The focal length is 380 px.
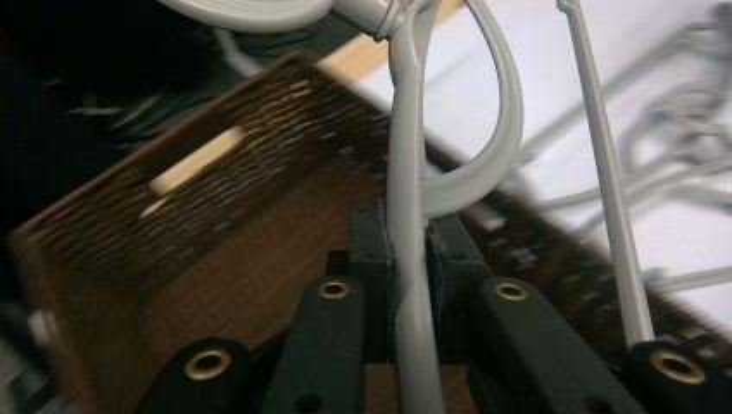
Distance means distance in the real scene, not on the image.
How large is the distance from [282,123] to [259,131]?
23 millimetres

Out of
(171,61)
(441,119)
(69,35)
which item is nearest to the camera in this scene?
(441,119)

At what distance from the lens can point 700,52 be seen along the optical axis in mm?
433

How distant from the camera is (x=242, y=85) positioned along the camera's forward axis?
0.315 m

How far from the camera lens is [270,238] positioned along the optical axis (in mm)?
374

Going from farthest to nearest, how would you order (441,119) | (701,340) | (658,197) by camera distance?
(441,119), (658,197), (701,340)

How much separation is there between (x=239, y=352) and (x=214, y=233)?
13.71 inches

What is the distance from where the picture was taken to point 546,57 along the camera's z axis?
46.4cm

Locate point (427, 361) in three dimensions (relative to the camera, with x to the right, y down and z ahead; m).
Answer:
(0.012, 0.031, 0.075)

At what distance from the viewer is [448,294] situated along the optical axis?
0.079 metres

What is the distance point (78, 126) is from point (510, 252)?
115.3 centimetres

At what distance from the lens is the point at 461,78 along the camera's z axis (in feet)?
1.532

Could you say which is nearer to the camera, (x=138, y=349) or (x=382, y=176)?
(x=138, y=349)

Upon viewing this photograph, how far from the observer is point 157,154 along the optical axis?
304 millimetres

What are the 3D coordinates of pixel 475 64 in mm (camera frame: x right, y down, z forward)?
(140, -182, 477)

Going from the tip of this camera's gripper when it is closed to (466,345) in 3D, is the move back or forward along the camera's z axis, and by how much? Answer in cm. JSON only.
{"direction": "back", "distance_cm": 3.4}

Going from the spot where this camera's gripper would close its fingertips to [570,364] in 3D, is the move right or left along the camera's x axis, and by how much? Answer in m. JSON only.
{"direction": "right", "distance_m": 0.020}

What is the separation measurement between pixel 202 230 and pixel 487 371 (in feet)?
1.172

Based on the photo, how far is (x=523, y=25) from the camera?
503 millimetres

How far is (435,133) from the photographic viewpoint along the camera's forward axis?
0.427 m

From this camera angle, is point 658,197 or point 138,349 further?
point 658,197

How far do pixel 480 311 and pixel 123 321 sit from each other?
1.047ft

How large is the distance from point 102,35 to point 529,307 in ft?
4.696

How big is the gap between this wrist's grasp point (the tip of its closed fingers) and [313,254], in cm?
25.5

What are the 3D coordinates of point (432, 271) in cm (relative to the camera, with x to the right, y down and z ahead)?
(1.5, 1.5, 8.6)

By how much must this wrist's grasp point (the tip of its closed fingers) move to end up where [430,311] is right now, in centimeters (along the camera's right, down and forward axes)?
(0.4, 1.5, -3.2)

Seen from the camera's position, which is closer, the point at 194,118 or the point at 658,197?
the point at 194,118
